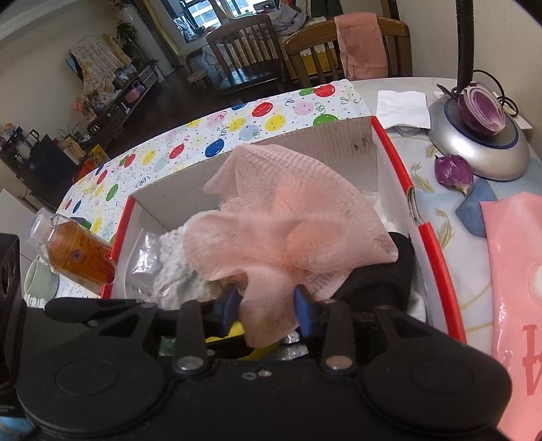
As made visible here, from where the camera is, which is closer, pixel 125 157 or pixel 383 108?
pixel 383 108

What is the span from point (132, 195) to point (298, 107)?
12.57 inches

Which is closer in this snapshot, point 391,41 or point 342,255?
point 342,255

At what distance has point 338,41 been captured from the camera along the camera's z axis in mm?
663

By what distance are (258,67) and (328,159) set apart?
151.6cm

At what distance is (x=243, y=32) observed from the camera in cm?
128.8

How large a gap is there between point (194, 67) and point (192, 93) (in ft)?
1.950

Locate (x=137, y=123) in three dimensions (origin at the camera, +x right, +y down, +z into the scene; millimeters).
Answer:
(-1757, -1468, 2898)

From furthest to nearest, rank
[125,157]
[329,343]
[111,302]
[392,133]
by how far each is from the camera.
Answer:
[125,157] > [392,133] > [111,302] > [329,343]

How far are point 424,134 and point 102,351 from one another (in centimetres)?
39.8

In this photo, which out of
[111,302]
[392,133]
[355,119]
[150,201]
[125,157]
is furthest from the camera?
[125,157]

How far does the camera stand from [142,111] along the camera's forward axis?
121.99 inches

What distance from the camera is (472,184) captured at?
0.742 feet

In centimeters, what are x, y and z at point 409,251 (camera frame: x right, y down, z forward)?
(9.2, 1.2, 14.5)

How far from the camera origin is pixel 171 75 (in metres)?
3.654

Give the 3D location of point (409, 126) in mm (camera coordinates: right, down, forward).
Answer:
(200, -148, 290)

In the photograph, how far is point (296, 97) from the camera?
0.432 metres

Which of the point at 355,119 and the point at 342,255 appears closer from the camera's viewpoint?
the point at 342,255

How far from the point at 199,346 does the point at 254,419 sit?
2.8 cm

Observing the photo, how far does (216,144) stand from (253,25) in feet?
4.494

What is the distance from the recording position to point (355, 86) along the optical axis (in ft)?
1.298

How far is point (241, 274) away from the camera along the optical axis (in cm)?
13.0

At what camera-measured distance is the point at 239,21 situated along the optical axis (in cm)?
118.7
